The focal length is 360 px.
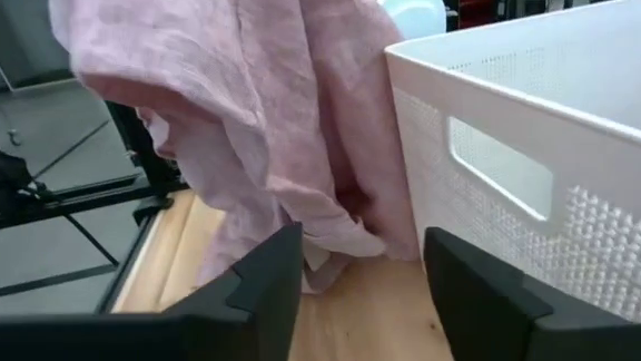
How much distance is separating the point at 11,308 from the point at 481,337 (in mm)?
2091

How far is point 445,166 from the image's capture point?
0.23 m

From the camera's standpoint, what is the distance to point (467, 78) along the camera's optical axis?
0.562ft

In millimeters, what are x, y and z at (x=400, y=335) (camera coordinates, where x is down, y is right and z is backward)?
(131, 67, -303)

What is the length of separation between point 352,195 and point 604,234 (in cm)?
23.2

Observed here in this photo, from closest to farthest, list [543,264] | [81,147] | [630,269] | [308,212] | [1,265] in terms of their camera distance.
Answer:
[630,269] → [543,264] → [308,212] → [1,265] → [81,147]

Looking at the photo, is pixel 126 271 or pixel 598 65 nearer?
pixel 598 65

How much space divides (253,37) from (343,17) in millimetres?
70

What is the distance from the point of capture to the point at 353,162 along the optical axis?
0.31 meters

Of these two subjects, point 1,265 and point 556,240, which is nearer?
point 556,240

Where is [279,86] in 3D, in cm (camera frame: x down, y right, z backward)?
(-6.5, -2.8, -24.9)

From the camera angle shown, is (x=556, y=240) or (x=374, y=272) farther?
(x=374, y=272)

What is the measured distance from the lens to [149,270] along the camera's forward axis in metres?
0.44

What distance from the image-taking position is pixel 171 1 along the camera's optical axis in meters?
0.20

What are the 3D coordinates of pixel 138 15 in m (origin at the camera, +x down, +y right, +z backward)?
(-0.089, -0.098, -0.196)

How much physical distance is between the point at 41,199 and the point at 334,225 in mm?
605

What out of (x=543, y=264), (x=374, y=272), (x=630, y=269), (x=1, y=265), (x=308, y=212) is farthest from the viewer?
(x=1, y=265)

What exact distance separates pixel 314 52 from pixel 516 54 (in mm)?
179

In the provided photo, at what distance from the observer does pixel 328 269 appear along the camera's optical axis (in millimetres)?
376

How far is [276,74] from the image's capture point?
0.25m

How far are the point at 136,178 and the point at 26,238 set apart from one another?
2017 millimetres

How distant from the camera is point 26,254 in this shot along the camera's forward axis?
195.8 centimetres

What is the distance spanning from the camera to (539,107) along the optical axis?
0.422 ft
